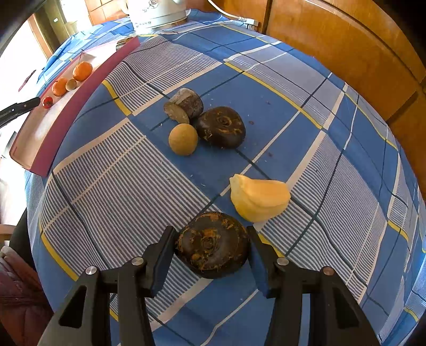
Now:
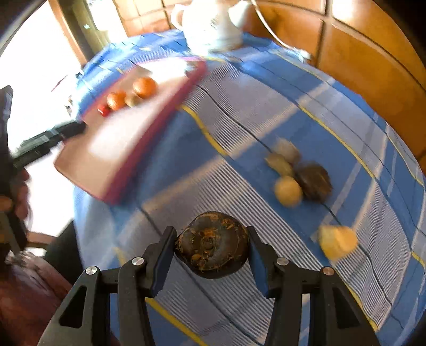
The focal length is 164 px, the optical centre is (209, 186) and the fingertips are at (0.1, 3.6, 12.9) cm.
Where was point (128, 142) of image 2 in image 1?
[54, 120]
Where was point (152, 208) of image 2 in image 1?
[60, 170]
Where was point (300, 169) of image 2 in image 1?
[201, 113]
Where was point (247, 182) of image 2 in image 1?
[145, 136]
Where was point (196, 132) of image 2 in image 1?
[107, 100]
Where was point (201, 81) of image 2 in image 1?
[127, 56]
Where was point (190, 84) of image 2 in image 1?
[116, 61]
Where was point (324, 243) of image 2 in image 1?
[233, 197]
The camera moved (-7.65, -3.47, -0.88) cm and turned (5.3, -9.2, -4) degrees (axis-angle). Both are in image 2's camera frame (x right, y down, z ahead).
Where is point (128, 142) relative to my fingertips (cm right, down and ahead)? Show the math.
Match in image 1: (54, 120)
Lens distortion: too large to triangulate
Estimated depth ≈ 20.8 cm
Right of the camera ≈ -11.7 cm
Down from the camera ≈ -6.3 cm
From the fingertips = (right, down, depth) − fingertips = (-11.7, -6.3, 20.8) − (0.1, 3.6, 12.9) = (-11.8, -9.9, 7.9) cm
Between the fingers? no
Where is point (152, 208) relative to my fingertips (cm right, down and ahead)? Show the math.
Match in image 1: (60, 170)
Lens distortion: too large to triangulate
Estimated depth ≈ 16.4 cm
Right of the camera ≈ -6.0 cm
Down from the camera ≈ 2.4 cm
From the fingertips = (right, down, depth) − fingertips = (-6.0, 2.4, 16.4) − (0.1, 3.6, 12.9) = (-6.1, -1.2, 3.5) cm
Between the fingers? no
